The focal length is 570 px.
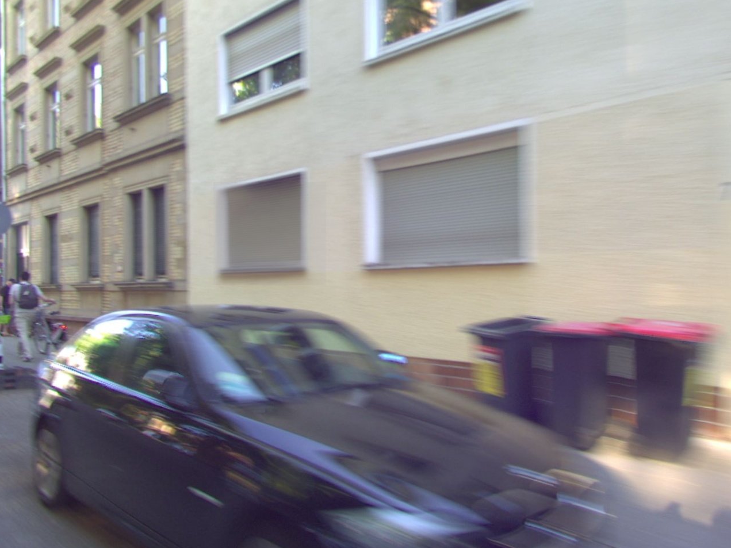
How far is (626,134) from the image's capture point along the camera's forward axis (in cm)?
537

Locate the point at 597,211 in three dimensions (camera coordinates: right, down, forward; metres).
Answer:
(2.29, -0.60, 5.55)

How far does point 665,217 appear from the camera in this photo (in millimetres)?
5145

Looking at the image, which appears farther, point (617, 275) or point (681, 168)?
point (617, 275)

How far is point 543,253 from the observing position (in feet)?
19.5

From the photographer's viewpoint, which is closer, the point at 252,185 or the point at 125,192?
the point at 252,185

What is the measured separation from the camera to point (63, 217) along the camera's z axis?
15.9m

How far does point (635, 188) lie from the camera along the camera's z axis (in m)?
5.31

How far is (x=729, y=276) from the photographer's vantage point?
188 inches

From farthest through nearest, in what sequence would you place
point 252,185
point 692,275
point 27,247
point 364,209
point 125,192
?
point 27,247 > point 125,192 > point 252,185 > point 364,209 > point 692,275

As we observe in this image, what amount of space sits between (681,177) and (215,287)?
772 cm

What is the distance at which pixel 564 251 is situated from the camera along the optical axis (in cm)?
579

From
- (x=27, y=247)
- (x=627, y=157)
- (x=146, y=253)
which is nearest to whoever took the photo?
(x=627, y=157)

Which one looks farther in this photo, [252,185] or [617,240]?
[252,185]

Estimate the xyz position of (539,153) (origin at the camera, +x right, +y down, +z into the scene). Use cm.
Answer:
(185, -124, 601)

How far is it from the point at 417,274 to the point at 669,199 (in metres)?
3.00

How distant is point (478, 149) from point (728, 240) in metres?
2.86

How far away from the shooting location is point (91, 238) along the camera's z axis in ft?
49.1

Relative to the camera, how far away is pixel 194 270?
10.9m

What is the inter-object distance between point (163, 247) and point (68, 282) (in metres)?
5.19

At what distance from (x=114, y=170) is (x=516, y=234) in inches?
411

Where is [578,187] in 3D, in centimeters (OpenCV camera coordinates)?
(216, -85, 571)

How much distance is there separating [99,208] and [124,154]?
92.1 inches
